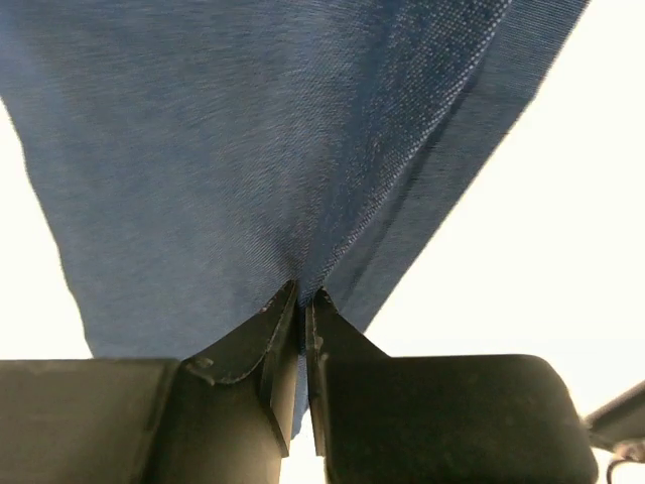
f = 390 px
How far from the camera would you say point <117, 311> is?
A) 75.0 cm
B) 10.8 cm
C) 39.3 cm
D) 20.6 cm
-> D
How far from the camera would you say point <466, 58> is?
A) 10.2 cm
B) 16.7 cm
-> A
How far from the camera would you say point <488, 68> is?
A) 19.8 cm
B) 11.1 cm
C) 6.2 cm
D) 3.4 cm
-> B
How far from the camera would you say point <611, 344> is?
A) 42.9 cm
B) 21.0 cm
-> B
How far from the camera would you say point <296, 247> is?
A) 9.9 cm
B) 6.5 cm
C) 4.3 cm
D) 15.0 cm
-> D
